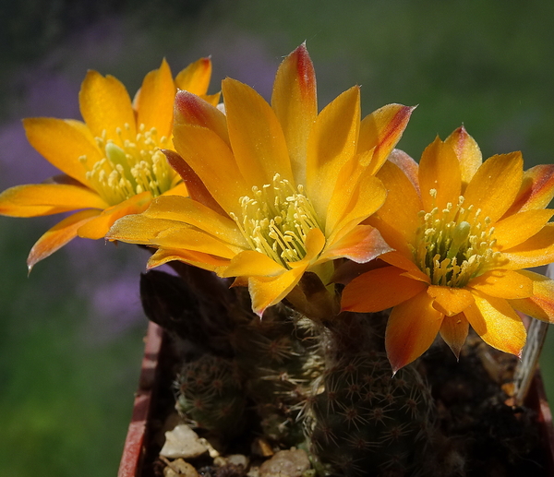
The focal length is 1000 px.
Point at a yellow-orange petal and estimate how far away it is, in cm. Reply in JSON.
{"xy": [295, 106], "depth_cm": 12.6}
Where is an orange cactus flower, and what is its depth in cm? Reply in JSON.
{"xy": [270, 184], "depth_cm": 13.0}
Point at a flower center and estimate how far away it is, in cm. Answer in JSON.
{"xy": [130, 166], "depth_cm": 15.1}
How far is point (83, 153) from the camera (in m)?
0.15
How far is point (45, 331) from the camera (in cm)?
20.0
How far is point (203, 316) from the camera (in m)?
0.15
